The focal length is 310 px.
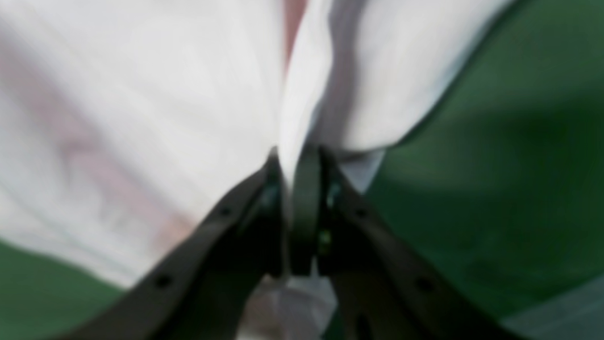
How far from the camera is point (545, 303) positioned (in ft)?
0.479

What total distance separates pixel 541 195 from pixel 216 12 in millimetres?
139

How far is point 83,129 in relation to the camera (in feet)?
0.410

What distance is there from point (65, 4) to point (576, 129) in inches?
7.23

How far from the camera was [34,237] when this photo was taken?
0.143 metres

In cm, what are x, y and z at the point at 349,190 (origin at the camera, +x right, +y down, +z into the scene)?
(1.4, 0.6, 9.4)

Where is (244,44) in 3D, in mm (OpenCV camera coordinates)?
(-20, -43, 107)

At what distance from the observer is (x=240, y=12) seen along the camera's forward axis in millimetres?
104

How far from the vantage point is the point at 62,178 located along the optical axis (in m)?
0.128

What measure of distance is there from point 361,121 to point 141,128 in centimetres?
8.5

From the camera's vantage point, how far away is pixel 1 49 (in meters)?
0.112

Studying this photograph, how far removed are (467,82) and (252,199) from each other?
3.23 inches

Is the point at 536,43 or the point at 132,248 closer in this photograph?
the point at 536,43

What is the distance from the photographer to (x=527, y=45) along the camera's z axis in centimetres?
10.1

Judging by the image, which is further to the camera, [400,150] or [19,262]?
[19,262]

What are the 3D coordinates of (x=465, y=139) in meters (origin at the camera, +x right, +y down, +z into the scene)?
(0.061, -0.011, 0.116)

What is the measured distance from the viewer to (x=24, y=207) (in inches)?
5.31

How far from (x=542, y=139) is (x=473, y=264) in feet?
0.199

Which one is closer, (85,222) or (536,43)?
(536,43)

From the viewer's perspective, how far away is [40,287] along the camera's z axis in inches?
6.28

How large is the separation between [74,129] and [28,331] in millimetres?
149
